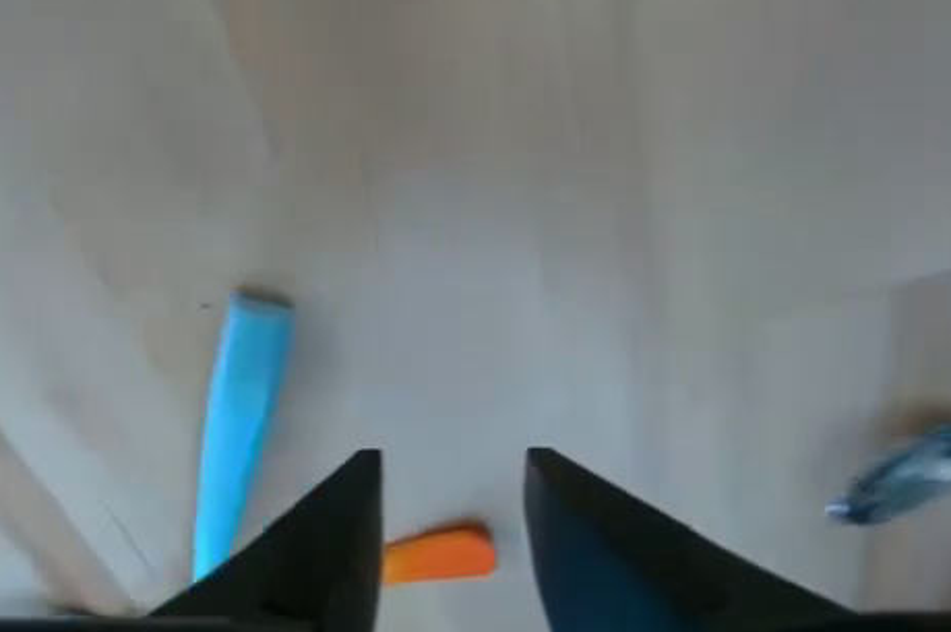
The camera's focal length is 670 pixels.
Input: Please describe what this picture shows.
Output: The picture shows a blurry view past two dark gripper fingers of a pale surface, on which there are a long light blue object, an orange object with a rounded end, and a shiny, dark bluish-grey object partly visible at the right edge.
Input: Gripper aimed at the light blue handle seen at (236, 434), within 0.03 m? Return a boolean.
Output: False
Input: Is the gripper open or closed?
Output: The gripper is open.
